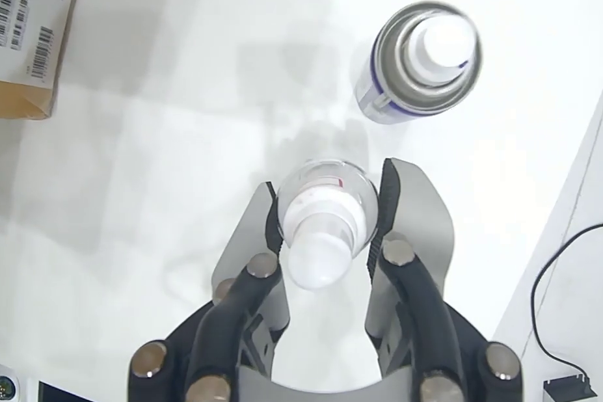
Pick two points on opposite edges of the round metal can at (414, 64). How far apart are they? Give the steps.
Actual size ≈ 4.3 cm
Endpoints: (372, 47), (472, 88)
Size in the image = sqrt((472 - 372)^2 + (88 - 47)^2) = 108 px
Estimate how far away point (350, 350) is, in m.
0.241
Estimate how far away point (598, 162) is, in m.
0.771
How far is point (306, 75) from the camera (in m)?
0.214
